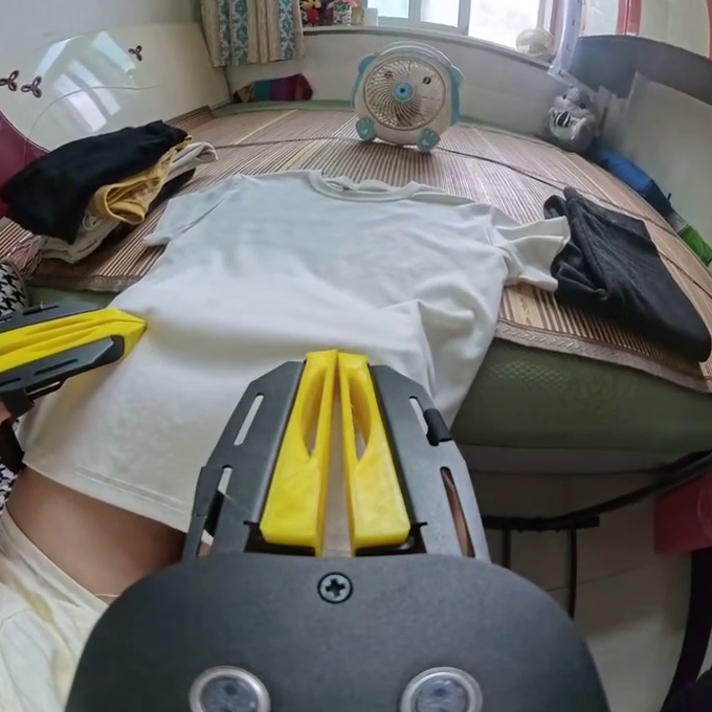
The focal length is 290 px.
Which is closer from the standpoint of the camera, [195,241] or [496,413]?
[496,413]

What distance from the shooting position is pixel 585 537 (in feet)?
1.853

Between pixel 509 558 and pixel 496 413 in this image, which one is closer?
pixel 496 413

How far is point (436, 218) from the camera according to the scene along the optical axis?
0.447m

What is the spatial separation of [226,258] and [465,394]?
0.354 m

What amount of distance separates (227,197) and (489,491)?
885mm

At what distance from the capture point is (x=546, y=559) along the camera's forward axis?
546 millimetres

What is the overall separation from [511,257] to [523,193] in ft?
1.131

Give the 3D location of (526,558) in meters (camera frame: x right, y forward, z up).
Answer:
(0.429, 0.553, -0.499)

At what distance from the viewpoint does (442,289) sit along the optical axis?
1.106ft

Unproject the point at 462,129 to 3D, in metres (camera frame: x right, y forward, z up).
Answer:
(0.466, 1.005, 0.980)

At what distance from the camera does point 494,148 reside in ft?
2.701

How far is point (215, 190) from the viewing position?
18.51 inches

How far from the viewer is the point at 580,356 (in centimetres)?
29.6

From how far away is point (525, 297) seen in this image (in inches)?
13.86

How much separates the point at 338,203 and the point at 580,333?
0.420 meters

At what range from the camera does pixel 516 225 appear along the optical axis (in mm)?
454

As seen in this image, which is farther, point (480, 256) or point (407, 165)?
point (407, 165)

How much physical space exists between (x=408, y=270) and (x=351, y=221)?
14.2 centimetres

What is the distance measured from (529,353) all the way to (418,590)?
328mm

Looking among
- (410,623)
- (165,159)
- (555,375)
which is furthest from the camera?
(165,159)

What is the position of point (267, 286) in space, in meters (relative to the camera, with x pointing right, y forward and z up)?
(-0.108, 0.345, 0.086)

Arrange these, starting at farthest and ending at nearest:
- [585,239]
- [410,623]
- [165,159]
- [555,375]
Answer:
1. [165,159]
2. [585,239]
3. [555,375]
4. [410,623]
